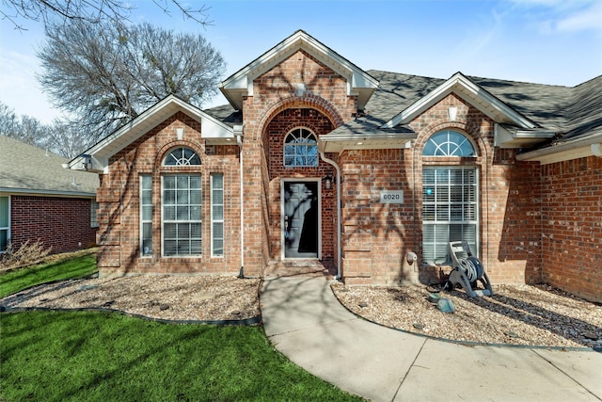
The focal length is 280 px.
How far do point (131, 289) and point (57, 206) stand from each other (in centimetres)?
821

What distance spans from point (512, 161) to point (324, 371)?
239 inches

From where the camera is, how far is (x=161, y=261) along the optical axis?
7230 mm

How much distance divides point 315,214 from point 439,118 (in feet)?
13.8

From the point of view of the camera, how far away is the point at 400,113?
19.4 ft

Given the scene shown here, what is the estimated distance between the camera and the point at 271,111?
692 centimetres

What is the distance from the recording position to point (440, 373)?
3.07 m

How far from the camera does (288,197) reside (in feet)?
28.0

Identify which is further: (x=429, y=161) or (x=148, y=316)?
(x=429, y=161)

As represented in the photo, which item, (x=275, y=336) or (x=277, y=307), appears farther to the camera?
(x=277, y=307)

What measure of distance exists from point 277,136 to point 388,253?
4670 millimetres

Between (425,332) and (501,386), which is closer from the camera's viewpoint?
(501,386)

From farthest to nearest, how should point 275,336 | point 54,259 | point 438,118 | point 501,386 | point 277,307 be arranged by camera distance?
1. point 54,259
2. point 438,118
3. point 277,307
4. point 275,336
5. point 501,386

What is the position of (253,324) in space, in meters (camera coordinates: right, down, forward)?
(-0.73, 1.90, 4.28)

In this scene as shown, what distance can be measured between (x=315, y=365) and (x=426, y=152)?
5061 millimetres

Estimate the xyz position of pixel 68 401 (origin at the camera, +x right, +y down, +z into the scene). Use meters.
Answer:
(-2.28, 1.96, 2.71)

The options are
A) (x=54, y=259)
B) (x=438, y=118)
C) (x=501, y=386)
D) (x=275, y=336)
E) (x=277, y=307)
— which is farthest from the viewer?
(x=54, y=259)

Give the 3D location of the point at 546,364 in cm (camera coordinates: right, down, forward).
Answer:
(286, 191, 323)

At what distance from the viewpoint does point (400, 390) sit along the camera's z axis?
2820 millimetres

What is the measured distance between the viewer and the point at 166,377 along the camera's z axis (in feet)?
9.98

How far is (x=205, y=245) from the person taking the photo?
7.17 metres

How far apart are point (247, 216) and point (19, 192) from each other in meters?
8.98

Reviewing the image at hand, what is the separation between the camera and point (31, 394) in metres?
2.83
